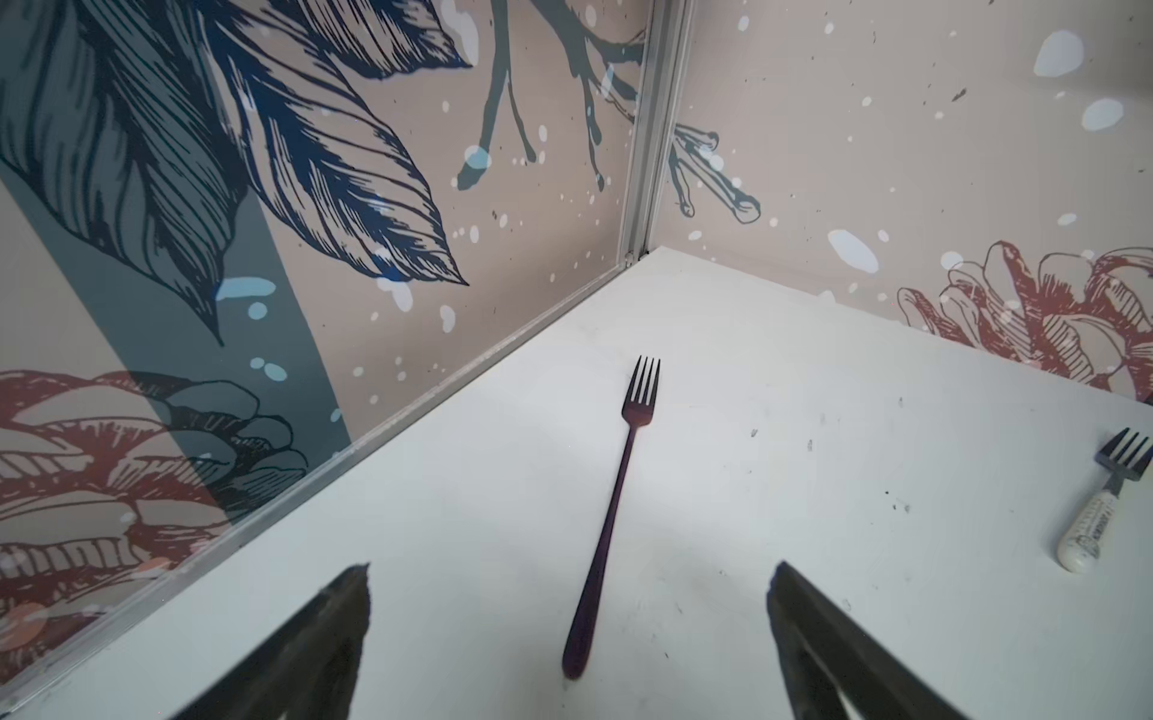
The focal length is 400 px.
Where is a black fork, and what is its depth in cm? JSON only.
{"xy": [615, 510], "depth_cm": 25.0}
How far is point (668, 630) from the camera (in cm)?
20.1
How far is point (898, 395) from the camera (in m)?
0.36
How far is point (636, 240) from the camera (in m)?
0.60
